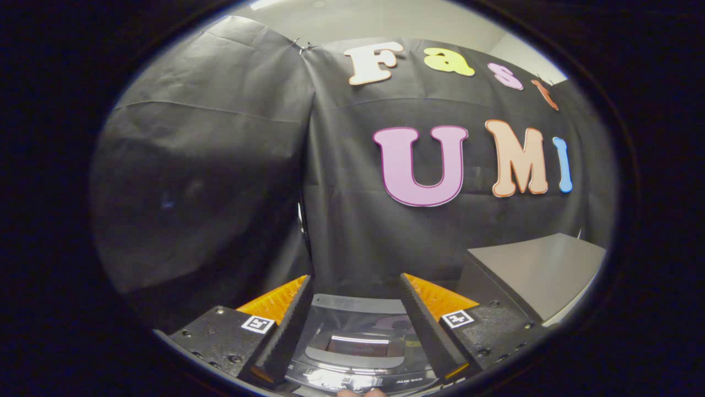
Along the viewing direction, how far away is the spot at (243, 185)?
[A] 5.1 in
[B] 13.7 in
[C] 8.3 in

[B] 13.7 in

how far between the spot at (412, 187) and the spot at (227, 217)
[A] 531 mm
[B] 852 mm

[A] 531 mm

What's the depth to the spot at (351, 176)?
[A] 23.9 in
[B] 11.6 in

[A] 23.9 in

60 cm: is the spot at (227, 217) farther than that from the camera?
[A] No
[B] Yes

[A] No

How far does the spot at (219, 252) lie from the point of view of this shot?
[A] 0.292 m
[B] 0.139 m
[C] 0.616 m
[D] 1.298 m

[A] 0.292 m

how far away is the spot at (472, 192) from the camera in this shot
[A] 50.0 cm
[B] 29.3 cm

[A] 50.0 cm

